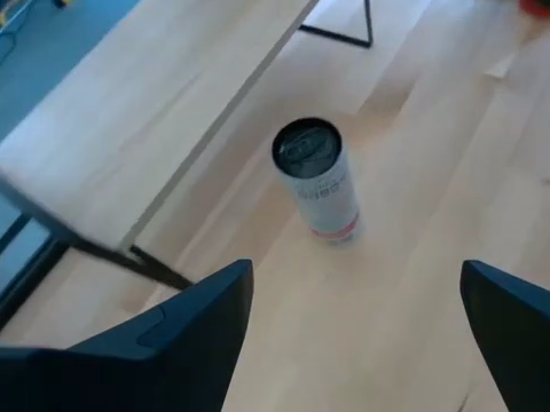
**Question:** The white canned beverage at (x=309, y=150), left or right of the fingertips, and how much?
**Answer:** Approximately 0.8 in to the left.

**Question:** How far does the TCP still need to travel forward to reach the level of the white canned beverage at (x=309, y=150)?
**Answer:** I'd say 7.0 in.

